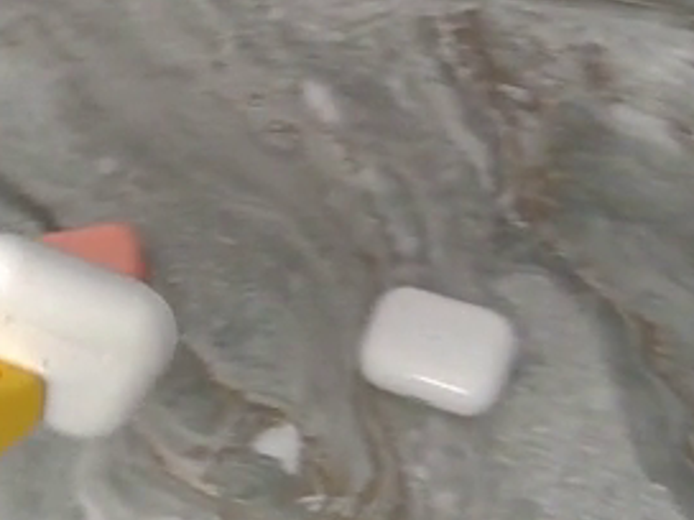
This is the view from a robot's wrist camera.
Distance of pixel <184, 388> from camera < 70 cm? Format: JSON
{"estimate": true}
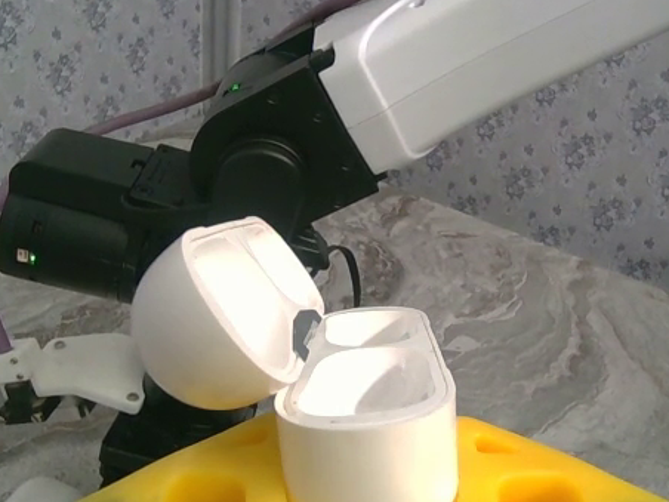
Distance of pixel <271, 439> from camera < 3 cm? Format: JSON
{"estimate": false}
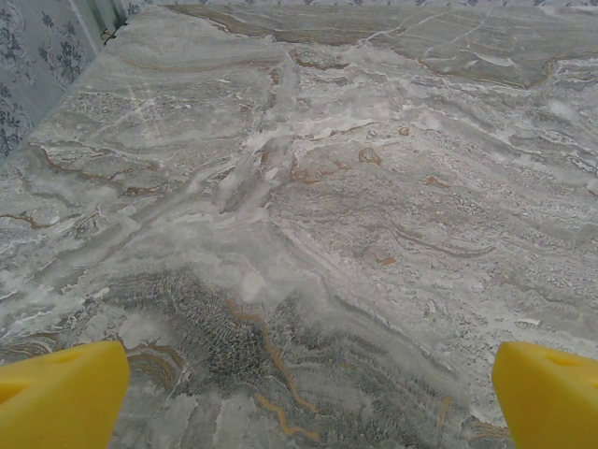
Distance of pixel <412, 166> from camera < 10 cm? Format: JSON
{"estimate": false}
